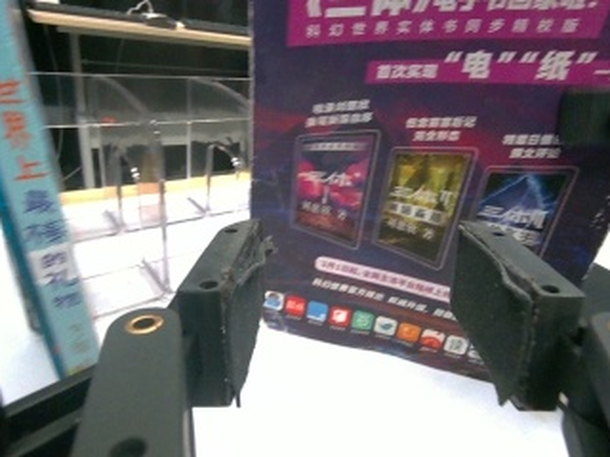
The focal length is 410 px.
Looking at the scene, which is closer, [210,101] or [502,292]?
[502,292]

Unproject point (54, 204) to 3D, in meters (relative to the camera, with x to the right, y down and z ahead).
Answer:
(-0.060, -0.006, 0.101)

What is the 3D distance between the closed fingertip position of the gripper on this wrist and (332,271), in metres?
0.134

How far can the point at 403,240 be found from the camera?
225mm

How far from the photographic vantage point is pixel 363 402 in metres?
0.228

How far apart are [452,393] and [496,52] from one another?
18.7 centimetres

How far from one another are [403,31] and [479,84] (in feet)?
0.138

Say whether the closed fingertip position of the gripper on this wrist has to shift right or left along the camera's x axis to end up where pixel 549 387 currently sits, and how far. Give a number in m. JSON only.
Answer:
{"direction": "right", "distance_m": 0.029}

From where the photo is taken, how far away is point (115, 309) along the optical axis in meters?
0.267

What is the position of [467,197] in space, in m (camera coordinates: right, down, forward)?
(0.082, -0.016, 0.206)

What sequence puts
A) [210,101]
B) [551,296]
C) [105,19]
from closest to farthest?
[551,296] < [210,101] < [105,19]

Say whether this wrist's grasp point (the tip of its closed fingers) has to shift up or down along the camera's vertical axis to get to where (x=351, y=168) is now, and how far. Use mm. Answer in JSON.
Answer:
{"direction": "up", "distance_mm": 38}

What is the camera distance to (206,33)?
1.485m

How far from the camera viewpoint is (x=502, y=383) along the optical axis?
0.076 metres

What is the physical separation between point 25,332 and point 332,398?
183mm

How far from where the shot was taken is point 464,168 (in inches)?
7.90

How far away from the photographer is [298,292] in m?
0.257

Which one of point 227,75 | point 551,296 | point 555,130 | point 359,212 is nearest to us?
point 551,296

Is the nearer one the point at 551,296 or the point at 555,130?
the point at 551,296

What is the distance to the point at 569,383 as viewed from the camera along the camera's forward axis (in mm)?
66

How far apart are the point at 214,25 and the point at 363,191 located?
1680 mm

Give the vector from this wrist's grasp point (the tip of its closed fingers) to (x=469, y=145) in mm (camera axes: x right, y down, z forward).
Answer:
(65, -47, 84)

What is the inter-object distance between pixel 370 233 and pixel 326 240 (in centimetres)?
2.6

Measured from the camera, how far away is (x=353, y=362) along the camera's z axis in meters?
0.254

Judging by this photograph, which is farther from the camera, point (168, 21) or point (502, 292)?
point (168, 21)

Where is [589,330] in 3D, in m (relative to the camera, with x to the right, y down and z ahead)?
(0.044, 0.016, 0.062)

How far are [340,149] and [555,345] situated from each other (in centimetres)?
15.9
